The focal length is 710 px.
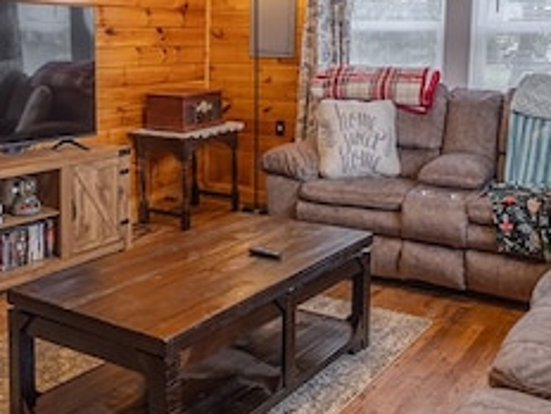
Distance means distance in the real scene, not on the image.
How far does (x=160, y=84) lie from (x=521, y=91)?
2.38 meters

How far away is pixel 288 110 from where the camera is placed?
15.9 feet

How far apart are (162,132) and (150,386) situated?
9.07ft

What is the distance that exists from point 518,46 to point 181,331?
2952 mm

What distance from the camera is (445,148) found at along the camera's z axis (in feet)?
13.0

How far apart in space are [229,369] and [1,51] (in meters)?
1.98

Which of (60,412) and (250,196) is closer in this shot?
(60,412)

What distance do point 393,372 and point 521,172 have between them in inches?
57.6

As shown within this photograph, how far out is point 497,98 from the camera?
3865 millimetres

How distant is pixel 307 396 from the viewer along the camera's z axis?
253 centimetres

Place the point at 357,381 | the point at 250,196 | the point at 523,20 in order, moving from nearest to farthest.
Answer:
the point at 357,381 < the point at 523,20 < the point at 250,196

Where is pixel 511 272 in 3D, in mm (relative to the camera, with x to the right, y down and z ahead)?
(1068, 282, 3235)

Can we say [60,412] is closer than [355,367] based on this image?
Yes

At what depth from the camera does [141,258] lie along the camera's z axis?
8.05 feet

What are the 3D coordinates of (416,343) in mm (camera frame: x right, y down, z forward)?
(577, 536, 2958)

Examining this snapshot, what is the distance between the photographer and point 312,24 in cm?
444

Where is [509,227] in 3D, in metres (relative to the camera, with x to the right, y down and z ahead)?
(1.04, 0.08, 3.17)

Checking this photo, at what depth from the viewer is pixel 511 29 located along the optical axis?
401 cm

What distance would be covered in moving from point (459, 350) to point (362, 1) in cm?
248

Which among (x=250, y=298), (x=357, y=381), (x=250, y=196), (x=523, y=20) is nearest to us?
(x=250, y=298)

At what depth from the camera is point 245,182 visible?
16.8ft

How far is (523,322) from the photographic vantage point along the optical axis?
199cm

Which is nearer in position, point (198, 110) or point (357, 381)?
point (357, 381)
